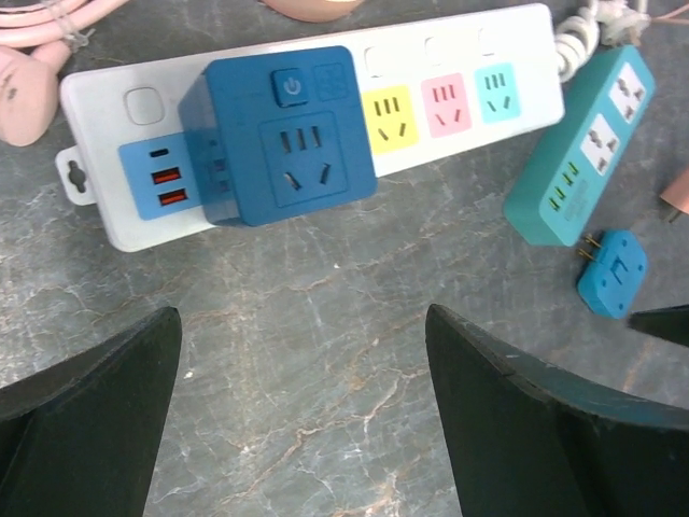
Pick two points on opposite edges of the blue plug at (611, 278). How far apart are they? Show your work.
Real size ≈ 7.0 cm
Edge pixels: (608, 315), (617, 230)
Size in pixels = √((617 − 608)² + (315 − 230)²) = 85 px
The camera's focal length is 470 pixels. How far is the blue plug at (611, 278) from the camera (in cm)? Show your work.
Distance = focal length × real size ÷ size in pixels = 470 × 7.0 ÷ 85 = 38.7 cm
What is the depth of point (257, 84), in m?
0.164
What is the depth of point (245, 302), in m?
0.262
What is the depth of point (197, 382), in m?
0.254
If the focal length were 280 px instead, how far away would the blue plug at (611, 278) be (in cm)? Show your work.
Distance = focal length × real size ÷ size in pixels = 280 × 7.0 ÷ 85 = 23.1 cm
